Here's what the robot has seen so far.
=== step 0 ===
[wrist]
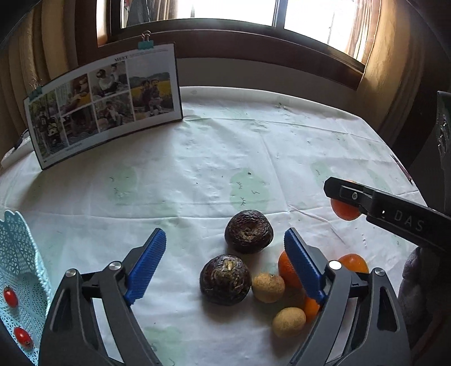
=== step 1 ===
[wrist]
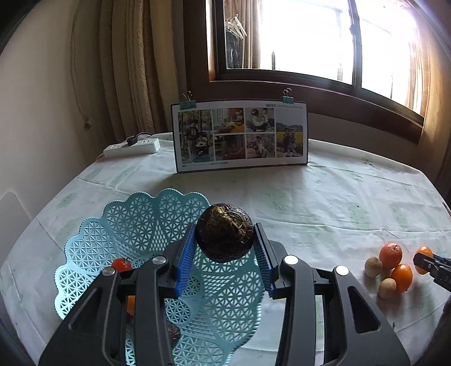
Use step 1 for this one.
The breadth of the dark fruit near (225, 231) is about 0.04 m.
